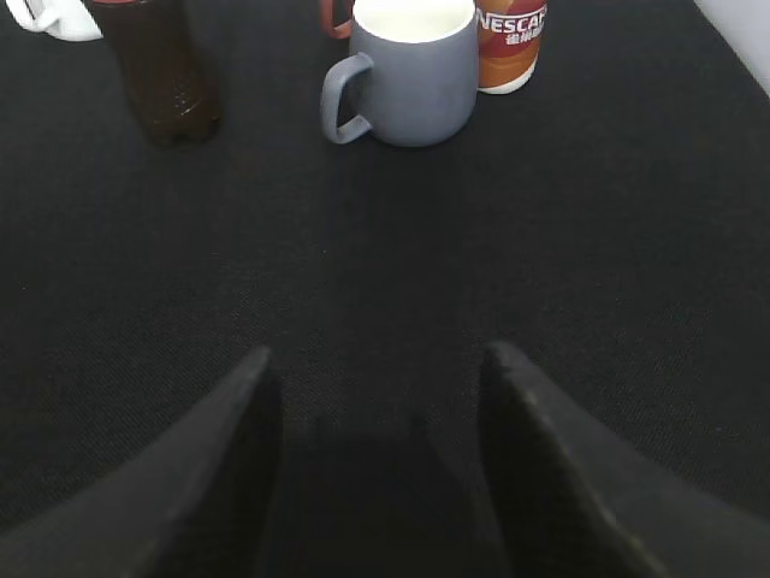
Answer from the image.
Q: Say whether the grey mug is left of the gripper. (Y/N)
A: N
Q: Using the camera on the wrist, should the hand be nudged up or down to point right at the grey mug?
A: up
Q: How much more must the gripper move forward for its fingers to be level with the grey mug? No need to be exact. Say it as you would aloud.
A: twenty-six centimetres
